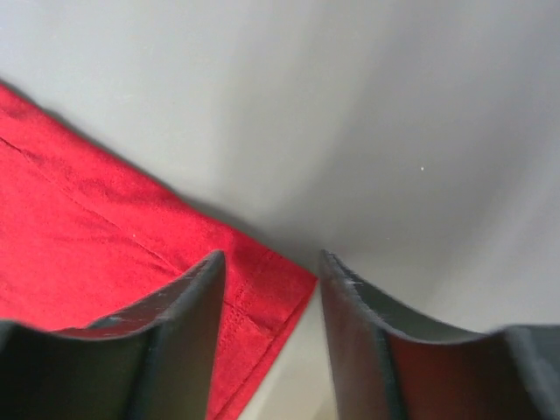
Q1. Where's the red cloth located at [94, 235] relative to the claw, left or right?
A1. left

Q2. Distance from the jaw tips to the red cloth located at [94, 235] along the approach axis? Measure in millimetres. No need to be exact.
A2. 28 mm

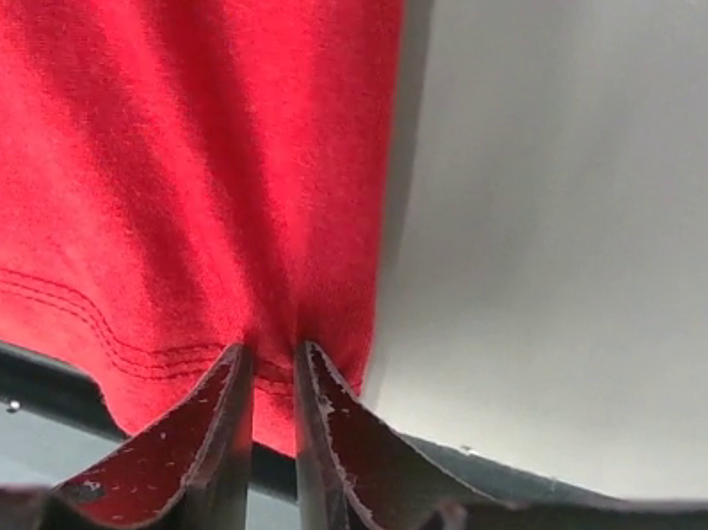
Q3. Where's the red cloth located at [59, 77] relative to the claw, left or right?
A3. left

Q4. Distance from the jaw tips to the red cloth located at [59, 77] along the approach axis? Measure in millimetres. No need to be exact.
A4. 20 mm

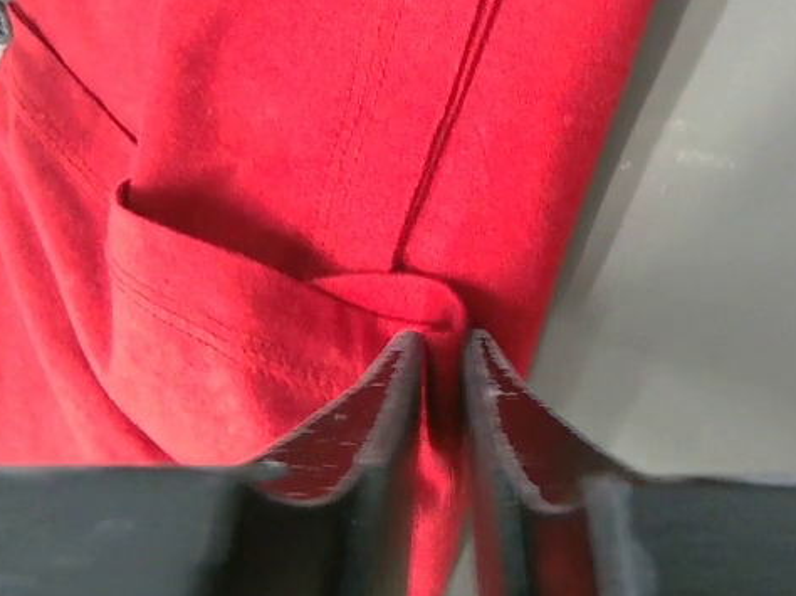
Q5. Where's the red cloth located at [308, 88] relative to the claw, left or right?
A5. left

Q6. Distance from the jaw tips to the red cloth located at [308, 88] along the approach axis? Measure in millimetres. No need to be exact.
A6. 50 mm

